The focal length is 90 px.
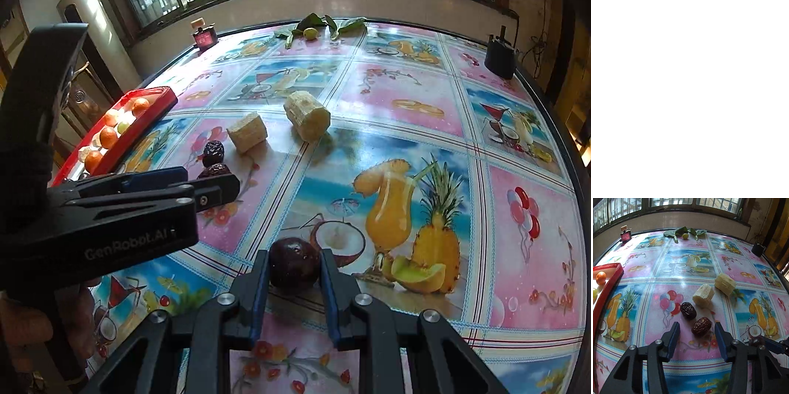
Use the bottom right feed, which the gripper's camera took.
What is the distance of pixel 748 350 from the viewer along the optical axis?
6.4 centimetres

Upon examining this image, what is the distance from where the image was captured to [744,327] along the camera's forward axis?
0.438 ft

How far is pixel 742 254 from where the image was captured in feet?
0.972

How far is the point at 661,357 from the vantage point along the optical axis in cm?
6.3

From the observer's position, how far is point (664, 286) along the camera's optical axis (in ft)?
0.554

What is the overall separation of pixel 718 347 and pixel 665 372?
0.083 metres

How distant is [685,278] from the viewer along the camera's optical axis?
0.605 feet

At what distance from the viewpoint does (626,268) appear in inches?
7.81

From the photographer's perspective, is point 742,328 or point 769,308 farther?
point 769,308

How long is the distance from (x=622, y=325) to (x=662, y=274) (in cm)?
12.7

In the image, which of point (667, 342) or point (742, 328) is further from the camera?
point (742, 328)

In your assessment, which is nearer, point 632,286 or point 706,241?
point 632,286

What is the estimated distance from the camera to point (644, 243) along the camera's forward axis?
29.3 centimetres

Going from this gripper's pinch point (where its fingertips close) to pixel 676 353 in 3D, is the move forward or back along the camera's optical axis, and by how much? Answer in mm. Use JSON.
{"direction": "back", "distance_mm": 23}

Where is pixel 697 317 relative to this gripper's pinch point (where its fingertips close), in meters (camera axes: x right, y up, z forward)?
(0.002, 0.008, 0.011)

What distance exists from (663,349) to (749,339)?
13.5cm

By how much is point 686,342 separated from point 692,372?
0.045 m

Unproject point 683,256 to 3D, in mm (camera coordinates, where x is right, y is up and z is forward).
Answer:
(-20, 106, 234)

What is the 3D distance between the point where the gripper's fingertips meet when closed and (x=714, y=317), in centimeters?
3.1

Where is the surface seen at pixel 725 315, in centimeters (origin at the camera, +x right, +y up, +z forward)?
(5.7, -3.2, 14.5)

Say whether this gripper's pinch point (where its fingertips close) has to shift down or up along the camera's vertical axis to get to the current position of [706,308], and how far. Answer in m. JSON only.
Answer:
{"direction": "up", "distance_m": 0.020}

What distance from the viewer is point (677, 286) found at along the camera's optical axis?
0.562 feet

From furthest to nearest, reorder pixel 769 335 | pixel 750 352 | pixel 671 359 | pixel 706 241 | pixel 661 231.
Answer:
pixel 661 231, pixel 706 241, pixel 769 335, pixel 671 359, pixel 750 352

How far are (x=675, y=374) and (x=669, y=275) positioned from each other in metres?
0.176

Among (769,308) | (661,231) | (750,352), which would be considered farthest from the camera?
(661,231)

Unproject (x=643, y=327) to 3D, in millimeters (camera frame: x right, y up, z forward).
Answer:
(-72, -47, 122)

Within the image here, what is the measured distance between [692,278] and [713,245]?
209mm
